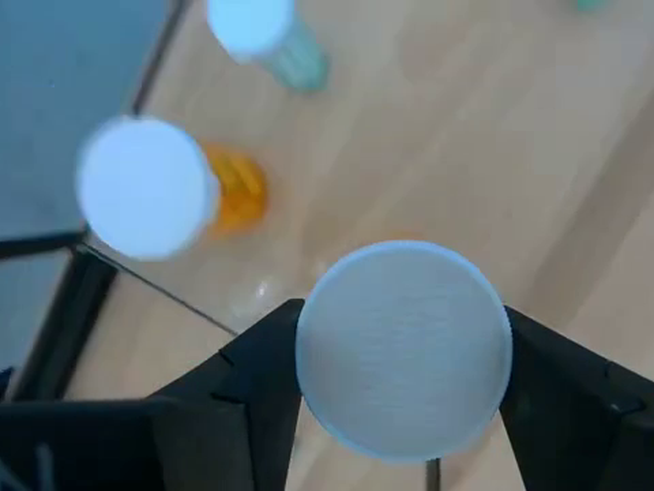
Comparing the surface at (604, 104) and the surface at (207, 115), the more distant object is the surface at (207, 115).
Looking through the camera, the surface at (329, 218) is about 20.2 centimetres away.
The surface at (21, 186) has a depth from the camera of 131.6 centimetres.
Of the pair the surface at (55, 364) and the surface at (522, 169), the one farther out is the surface at (55, 364).
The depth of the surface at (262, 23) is 13.7 centimetres.
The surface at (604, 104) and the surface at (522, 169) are 4.1 centimetres apart.
